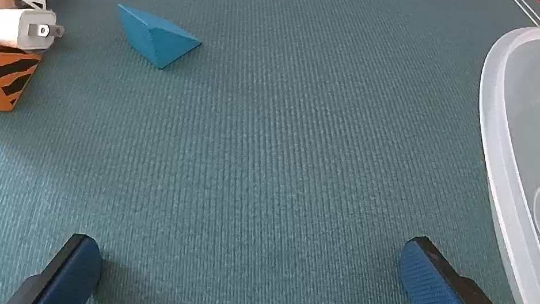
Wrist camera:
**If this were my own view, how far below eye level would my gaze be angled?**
about 56°

